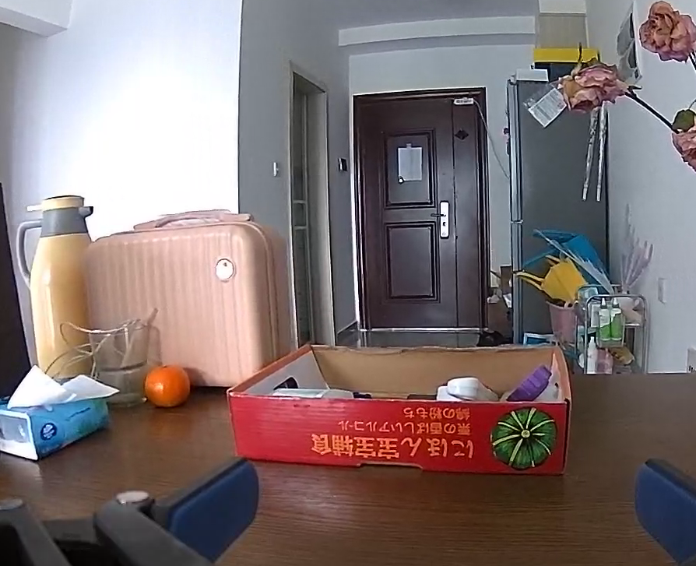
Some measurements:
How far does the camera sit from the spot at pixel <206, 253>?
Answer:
Approximately 79.1 cm
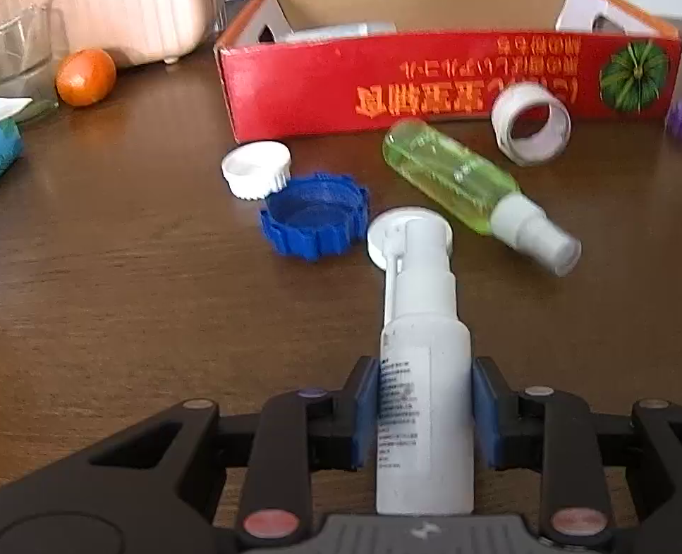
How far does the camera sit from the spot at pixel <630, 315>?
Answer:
Approximately 20.5 cm
